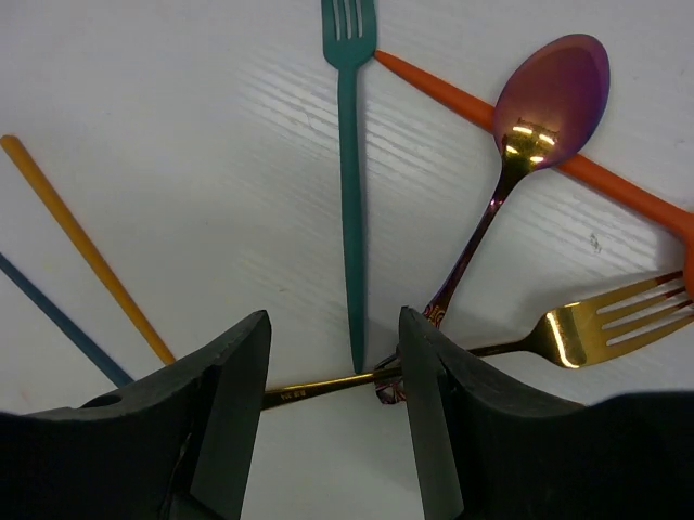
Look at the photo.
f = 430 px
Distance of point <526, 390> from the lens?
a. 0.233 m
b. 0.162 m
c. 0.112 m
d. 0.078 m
d
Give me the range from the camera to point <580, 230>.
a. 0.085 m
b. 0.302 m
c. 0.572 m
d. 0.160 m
d
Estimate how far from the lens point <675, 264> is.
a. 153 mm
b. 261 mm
a
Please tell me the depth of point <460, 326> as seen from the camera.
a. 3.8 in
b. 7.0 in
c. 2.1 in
b
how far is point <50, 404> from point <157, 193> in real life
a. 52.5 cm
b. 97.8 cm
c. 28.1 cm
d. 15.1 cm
d
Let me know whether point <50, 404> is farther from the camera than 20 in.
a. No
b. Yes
a
